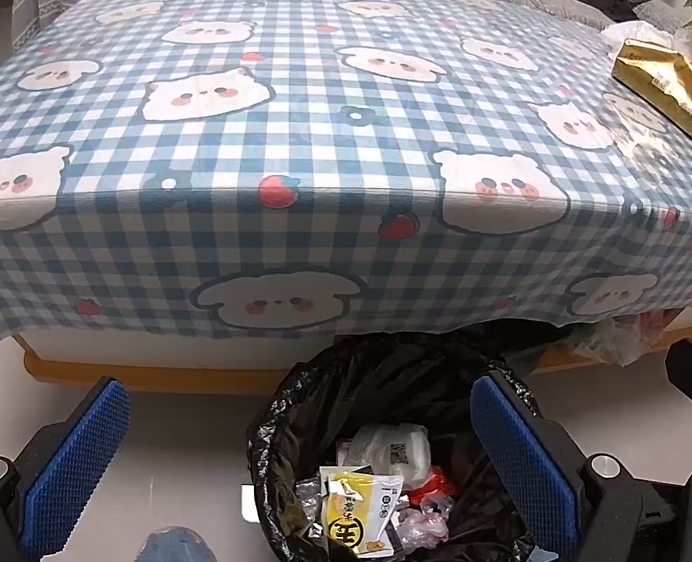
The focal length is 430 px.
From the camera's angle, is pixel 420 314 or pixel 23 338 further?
pixel 23 338

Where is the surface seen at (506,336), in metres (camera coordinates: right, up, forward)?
(0.198, -0.068, 0.496)

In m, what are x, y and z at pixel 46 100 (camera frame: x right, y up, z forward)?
(-0.265, 0.163, 0.287)

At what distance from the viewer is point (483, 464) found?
435 millimetres

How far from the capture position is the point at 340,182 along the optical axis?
24.8 cm

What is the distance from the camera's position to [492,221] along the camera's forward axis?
274 millimetres

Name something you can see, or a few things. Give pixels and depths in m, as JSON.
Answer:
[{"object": "bin", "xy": [302, 558], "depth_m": 0.284}, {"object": "table", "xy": [302, 102], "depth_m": 0.302}]

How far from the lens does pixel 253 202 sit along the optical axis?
0.240m

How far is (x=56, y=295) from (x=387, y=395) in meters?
0.368

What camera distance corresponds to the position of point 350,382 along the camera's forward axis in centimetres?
43.9

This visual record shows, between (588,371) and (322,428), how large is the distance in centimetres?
57.0

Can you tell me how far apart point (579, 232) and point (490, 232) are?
0.083 metres

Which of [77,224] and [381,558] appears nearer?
[77,224]

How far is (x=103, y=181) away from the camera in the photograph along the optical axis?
0.227 m

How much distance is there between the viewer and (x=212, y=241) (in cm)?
26.0

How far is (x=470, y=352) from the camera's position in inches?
16.69

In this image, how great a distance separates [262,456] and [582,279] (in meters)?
0.326

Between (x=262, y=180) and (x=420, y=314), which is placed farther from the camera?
(x=420, y=314)
